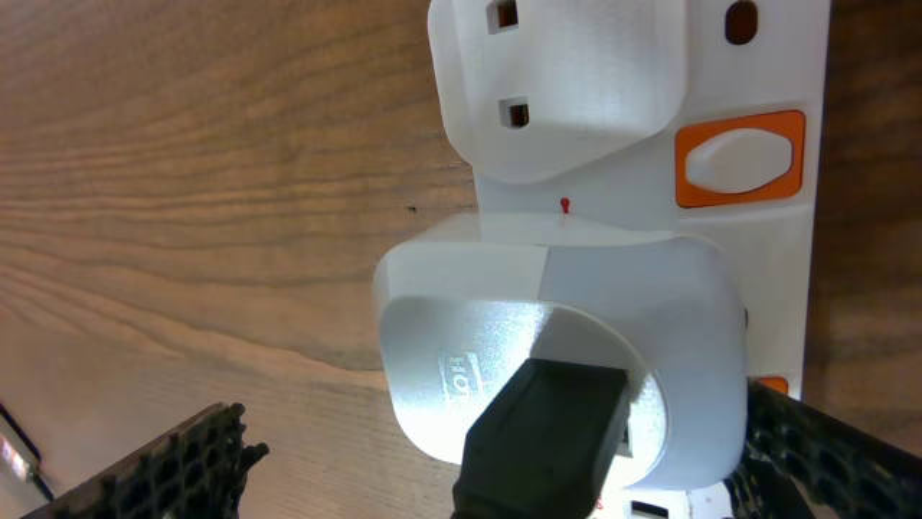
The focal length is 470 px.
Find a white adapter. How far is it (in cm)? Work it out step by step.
Position in the image: (631, 107)
Edges: (420, 237), (808, 265)
Size in the image = √((808 - 420)² + (265 - 237)²) = 389 px
Actual size ≈ 7.5 cm
Distance from the camera = focal length · actual size / size in the image = 470 · 7.5 / 389 = 9.1 cm
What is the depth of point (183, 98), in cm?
17.8
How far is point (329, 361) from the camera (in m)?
0.194
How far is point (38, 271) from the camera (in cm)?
29.6
